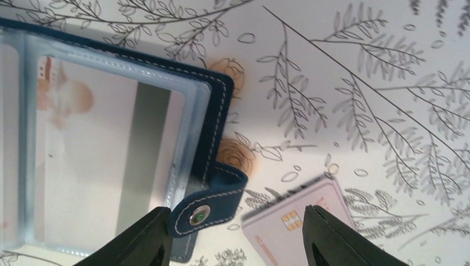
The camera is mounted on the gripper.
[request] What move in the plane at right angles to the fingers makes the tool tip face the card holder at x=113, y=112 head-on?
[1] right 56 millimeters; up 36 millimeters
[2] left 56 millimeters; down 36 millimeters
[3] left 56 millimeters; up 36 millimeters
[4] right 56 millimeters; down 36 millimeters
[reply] 3
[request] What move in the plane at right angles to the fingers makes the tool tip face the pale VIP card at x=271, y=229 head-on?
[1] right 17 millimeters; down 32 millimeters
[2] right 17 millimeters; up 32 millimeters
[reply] 1
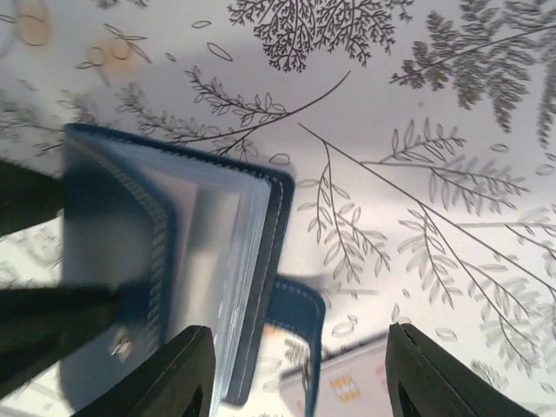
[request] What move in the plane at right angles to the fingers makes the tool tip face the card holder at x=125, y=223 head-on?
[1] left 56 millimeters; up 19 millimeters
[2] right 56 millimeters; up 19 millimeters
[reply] 1
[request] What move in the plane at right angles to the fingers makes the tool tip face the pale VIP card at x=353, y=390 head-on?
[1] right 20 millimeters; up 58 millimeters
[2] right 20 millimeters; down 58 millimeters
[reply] 2
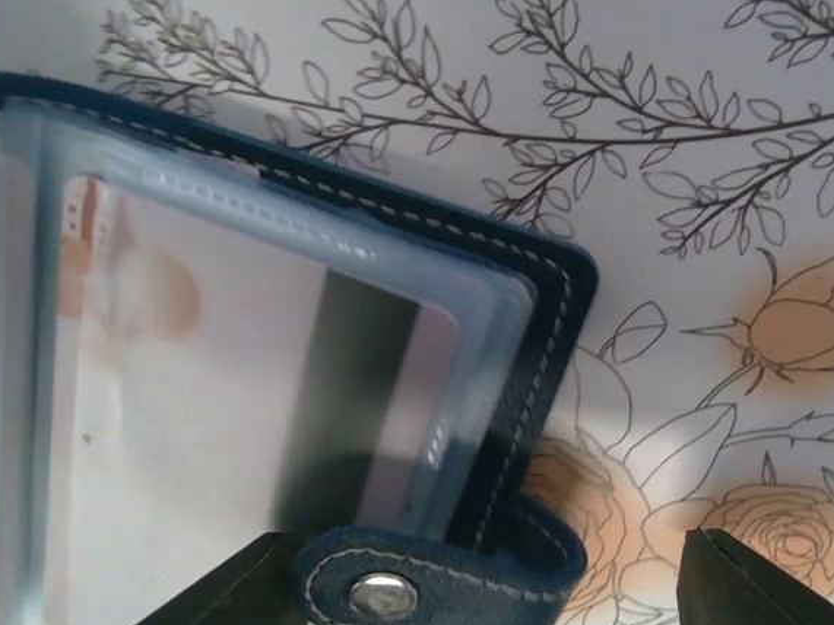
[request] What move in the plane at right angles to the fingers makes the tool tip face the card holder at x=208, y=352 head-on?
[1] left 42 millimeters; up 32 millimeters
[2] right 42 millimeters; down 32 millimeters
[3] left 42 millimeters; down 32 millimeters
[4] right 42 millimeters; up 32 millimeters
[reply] 1
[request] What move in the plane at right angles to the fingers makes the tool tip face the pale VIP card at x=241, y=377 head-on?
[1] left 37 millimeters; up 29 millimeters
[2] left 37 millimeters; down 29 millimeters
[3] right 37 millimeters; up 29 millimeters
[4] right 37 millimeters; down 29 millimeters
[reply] 1
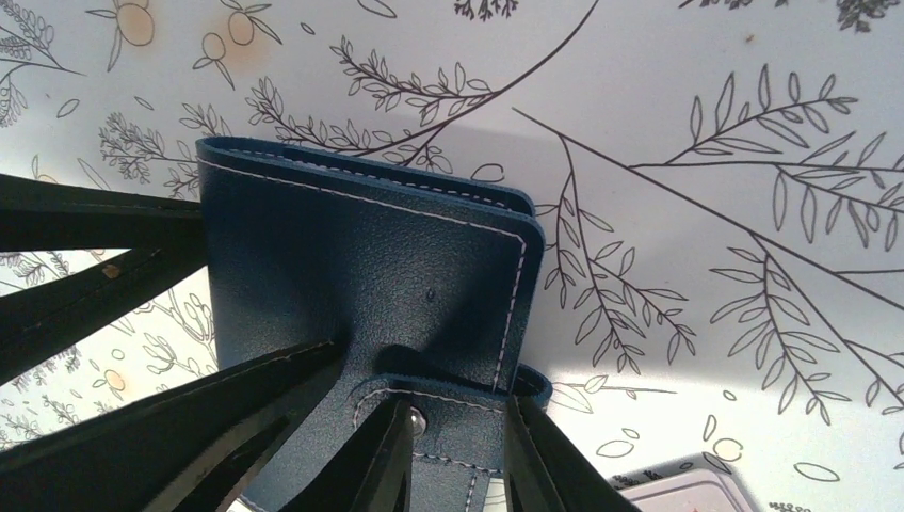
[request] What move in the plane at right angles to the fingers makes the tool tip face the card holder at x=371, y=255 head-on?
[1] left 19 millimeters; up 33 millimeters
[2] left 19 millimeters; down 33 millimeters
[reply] 1
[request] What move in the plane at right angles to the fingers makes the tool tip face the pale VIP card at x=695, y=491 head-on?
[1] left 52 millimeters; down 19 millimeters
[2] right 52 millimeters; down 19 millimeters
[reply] 2
